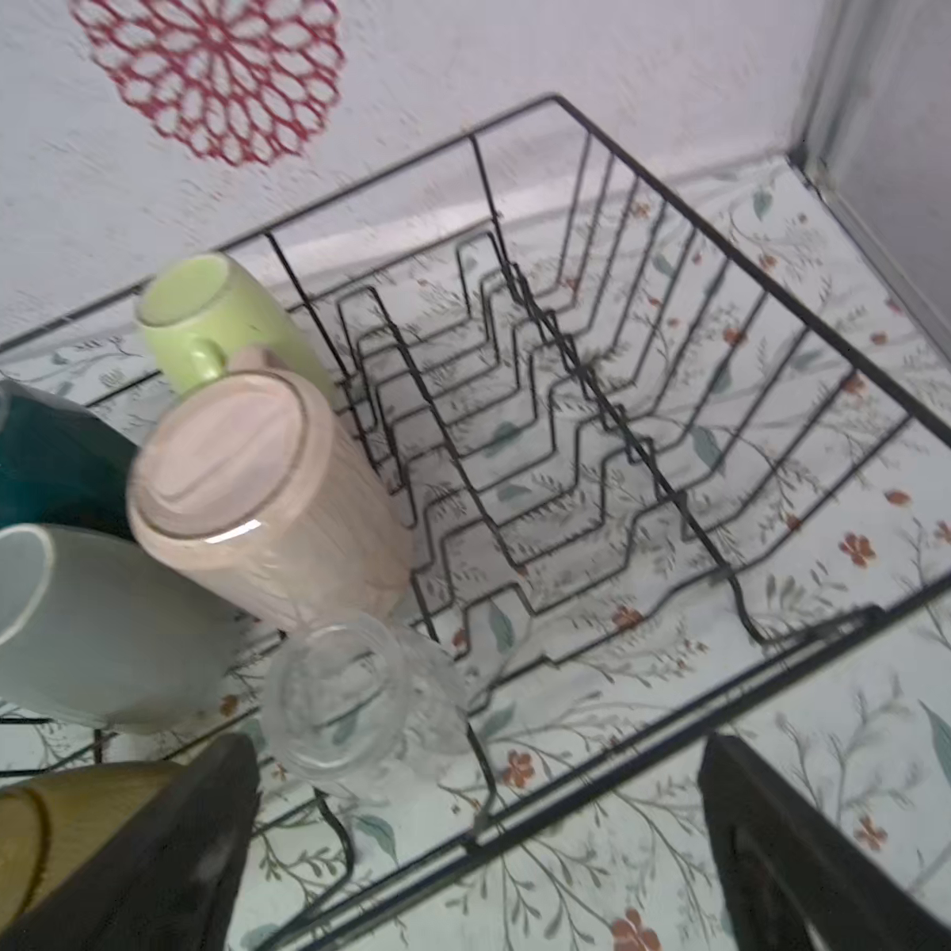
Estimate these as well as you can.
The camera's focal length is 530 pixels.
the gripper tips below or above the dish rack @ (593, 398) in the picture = below
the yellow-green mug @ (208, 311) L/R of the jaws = left
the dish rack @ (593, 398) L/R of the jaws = right
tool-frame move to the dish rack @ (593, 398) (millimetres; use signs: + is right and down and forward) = 81, 39, 280
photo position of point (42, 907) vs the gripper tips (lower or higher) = lower
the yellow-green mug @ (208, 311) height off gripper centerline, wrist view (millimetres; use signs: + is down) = -30
